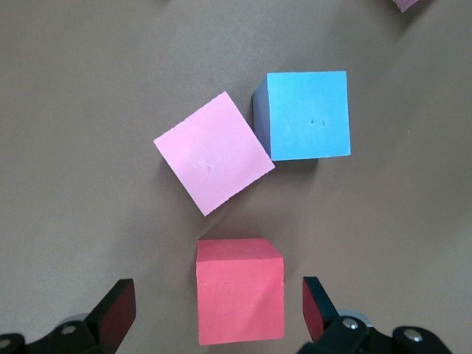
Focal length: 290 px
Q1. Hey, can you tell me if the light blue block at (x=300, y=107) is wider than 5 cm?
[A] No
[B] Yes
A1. B

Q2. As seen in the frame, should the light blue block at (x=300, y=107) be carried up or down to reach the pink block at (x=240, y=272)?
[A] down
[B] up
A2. A

